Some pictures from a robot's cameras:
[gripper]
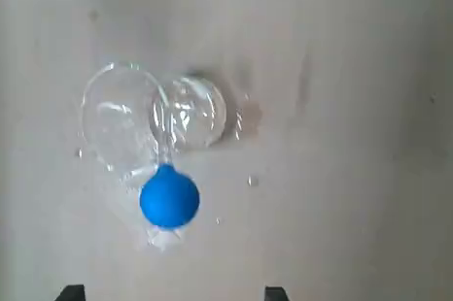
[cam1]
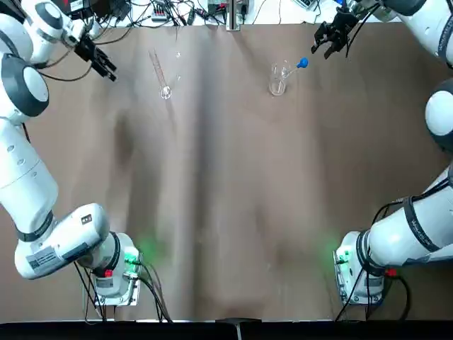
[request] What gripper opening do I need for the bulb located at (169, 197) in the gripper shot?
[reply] 33 mm
